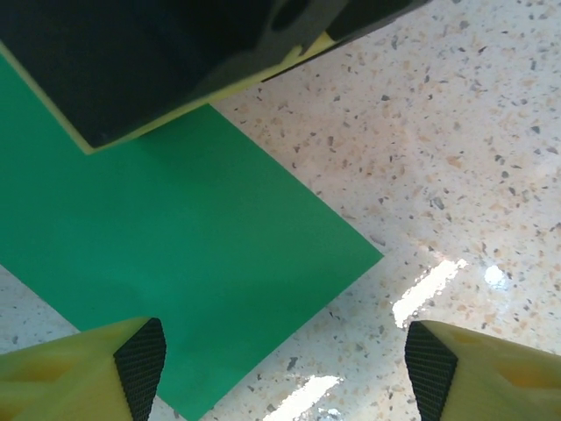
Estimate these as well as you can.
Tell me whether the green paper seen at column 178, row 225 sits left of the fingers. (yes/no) Yes
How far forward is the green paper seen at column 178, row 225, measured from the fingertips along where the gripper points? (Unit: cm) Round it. 4 centimeters from the fingertips.
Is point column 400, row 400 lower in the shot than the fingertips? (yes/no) Yes.
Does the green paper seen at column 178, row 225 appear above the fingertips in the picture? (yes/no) Yes.
